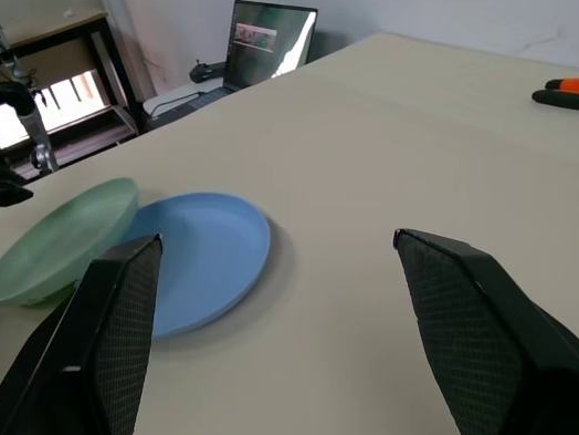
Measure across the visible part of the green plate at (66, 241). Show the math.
Real span ~ 18.3 cm
Endpoints: (3, 305), (129, 179)
Span in the image = sqrt((129 - 3)**2 + (305 - 179)**2) = 178 px
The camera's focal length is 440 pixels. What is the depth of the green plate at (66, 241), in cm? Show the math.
Depth = focal length * real span / span in the image = 440 * 18.3 / 178 = 45.2 cm
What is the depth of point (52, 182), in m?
0.630
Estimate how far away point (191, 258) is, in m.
0.392
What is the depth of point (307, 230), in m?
0.394
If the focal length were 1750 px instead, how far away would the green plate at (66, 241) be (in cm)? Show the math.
Depth = focal length * real span / span in the image = 1750 * 18.3 / 178 = 179.9 cm
